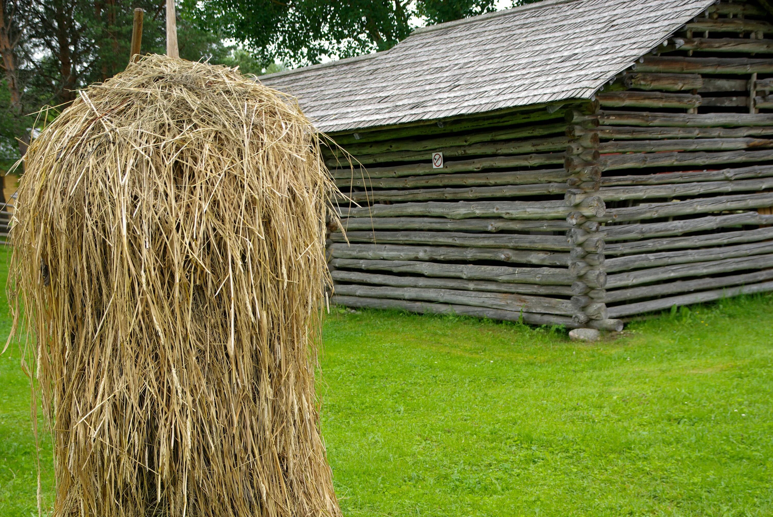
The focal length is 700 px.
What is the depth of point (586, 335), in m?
8.43
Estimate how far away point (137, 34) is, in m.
3.18
